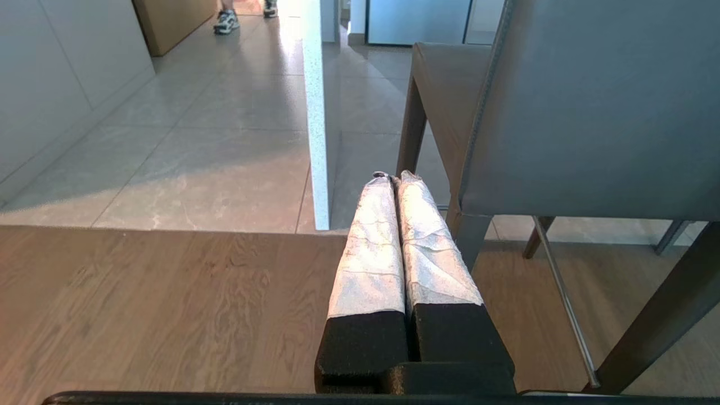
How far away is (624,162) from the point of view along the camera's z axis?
0.335 meters

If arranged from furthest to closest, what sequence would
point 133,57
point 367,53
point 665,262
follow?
point 367,53
point 133,57
point 665,262

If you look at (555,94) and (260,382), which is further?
(260,382)

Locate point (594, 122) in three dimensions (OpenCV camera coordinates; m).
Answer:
(0.195, -0.072, 0.307)

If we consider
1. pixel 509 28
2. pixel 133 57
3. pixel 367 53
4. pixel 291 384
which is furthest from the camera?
pixel 367 53

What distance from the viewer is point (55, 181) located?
1.238 meters

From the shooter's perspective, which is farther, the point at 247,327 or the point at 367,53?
the point at 367,53

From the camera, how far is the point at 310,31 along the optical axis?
2.348ft

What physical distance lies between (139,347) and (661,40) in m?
1.005

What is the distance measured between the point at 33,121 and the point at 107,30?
1.854ft

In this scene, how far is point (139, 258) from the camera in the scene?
1.002 m

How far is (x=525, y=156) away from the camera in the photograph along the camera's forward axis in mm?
330

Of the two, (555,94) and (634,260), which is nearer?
(555,94)

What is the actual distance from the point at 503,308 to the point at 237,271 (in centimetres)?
69.0

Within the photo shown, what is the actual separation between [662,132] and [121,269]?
1139 mm

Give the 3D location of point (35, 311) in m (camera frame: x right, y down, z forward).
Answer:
(-0.783, 0.247, 0.878)

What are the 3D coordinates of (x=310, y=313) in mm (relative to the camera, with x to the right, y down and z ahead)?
(-123, 256, 896)

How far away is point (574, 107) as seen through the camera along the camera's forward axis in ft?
0.976

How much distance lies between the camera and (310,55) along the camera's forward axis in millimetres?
749

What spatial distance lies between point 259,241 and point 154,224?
0.328 metres

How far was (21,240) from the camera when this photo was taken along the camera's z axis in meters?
1.041

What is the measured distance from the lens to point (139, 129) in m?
1.495

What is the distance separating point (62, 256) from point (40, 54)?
756 millimetres
